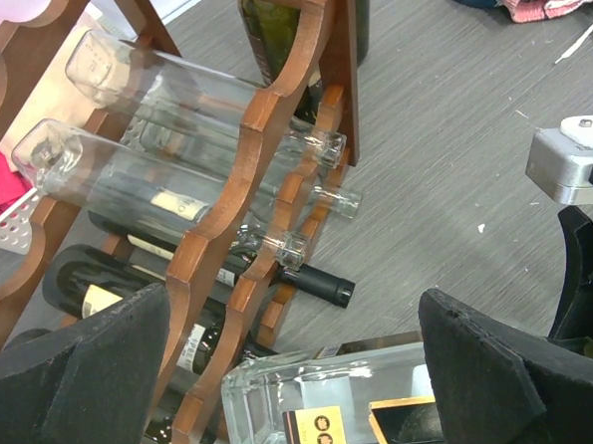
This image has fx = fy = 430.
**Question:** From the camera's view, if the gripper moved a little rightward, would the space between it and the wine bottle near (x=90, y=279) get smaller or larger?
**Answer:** Larger.

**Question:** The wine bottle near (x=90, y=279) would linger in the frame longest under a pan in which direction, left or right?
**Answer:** Left.

